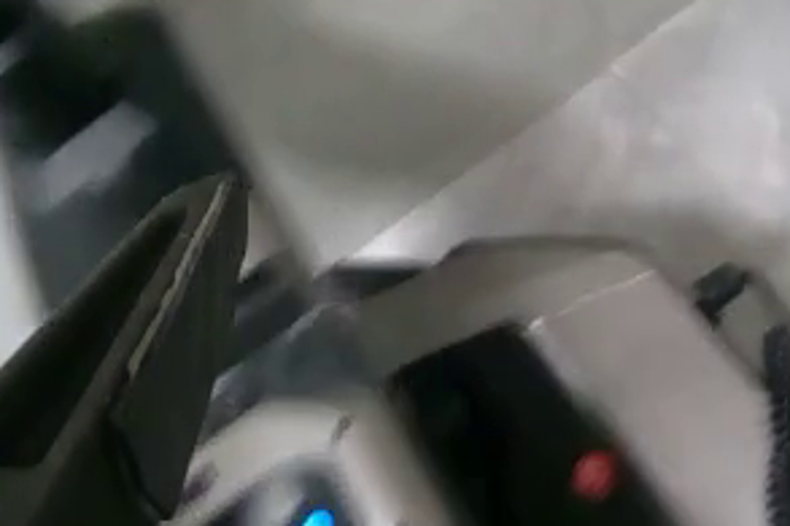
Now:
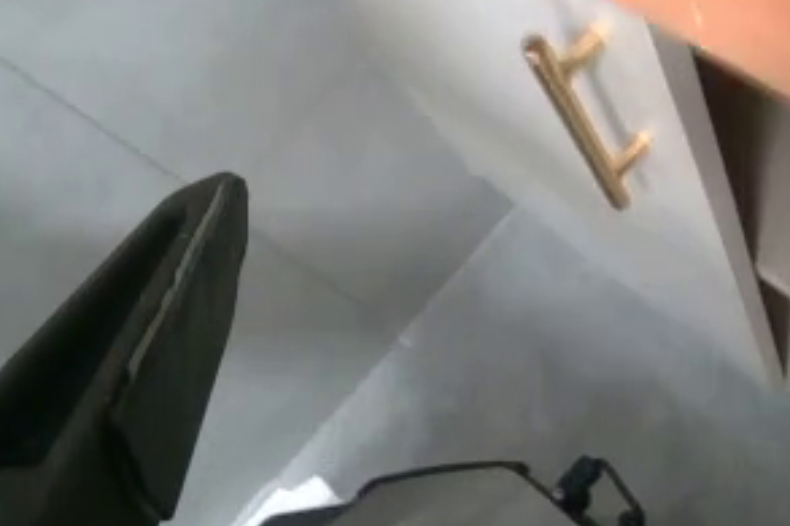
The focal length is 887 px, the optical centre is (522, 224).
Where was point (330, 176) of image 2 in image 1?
out of view
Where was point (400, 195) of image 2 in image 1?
out of view
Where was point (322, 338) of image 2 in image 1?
[533, 26]
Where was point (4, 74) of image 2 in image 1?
out of view
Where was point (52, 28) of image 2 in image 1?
out of view
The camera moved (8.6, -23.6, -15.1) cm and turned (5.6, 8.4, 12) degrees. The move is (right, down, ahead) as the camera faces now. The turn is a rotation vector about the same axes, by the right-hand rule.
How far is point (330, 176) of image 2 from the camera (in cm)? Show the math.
Same point in image 1: out of view, so can't triangulate
Estimated depth ≈ 92.3 cm
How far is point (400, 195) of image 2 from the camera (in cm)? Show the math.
Same point in image 1: out of view, so can't triangulate
Estimated depth ≈ 101.2 cm
